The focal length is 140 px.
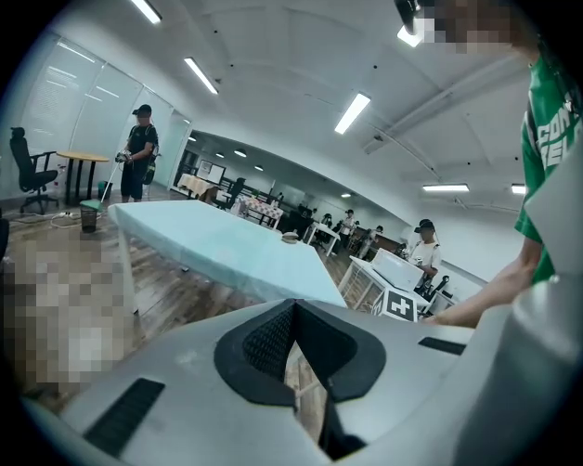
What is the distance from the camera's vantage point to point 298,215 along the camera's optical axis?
8.959 feet

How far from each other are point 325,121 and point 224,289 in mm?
4440

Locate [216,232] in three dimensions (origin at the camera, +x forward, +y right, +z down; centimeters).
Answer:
(70.7, -40.3, -0.2)

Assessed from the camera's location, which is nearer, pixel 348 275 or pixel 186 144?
pixel 348 275

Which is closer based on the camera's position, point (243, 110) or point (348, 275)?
point (348, 275)

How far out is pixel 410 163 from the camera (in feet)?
9.425

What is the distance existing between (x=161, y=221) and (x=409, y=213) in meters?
5.669

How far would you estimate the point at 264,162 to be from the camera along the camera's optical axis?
465.4cm

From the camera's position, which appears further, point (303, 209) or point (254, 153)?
point (254, 153)

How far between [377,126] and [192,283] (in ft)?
14.132

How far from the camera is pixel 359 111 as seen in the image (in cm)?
160.4

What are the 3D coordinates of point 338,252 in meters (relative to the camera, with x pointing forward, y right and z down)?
(4.848, 1.674, 0.684)

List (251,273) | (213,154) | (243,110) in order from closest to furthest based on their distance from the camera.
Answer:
(251,273)
(243,110)
(213,154)

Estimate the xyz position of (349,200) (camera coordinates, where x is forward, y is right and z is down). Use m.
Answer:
(4.854, 2.124, -1.176)

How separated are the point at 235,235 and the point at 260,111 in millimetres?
4134

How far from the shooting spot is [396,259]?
3.721 feet

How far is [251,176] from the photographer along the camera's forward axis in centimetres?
477.9

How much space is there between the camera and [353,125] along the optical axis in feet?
9.244

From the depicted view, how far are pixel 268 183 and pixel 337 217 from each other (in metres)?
2.789

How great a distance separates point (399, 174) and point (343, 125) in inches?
113.99

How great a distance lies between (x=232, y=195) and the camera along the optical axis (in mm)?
3175

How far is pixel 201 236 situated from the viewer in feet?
1.944

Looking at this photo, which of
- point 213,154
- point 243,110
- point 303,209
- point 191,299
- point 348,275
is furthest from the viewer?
point 213,154
